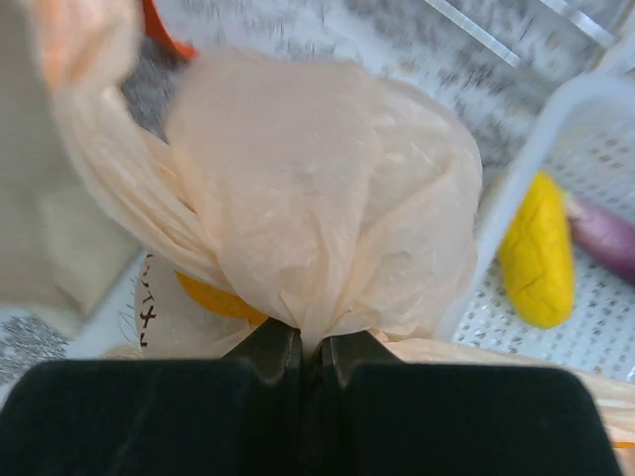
shallower of the eggplant @ (605, 238) and the orange fruit @ (213, 297) = the orange fruit
pixel (409, 326) distance from viewpoint = 0.104 meters
pixel (23, 157) distance from lens = 0.273 meters
pixel (33, 335) depth estimate = 0.276 meters
pixel (22, 217) behind pixel (380, 125) (depth) = 0.162 meters
straight-line distance the eggplant @ (605, 238) to pixel (22, 217) = 0.425 meters
